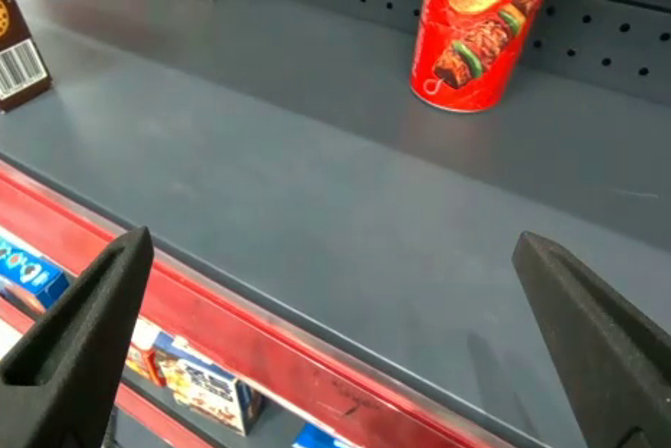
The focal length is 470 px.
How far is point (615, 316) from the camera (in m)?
0.090
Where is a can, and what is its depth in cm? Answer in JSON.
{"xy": [473, 30], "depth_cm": 26.8}
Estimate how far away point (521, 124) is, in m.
0.298
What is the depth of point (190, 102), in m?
0.298
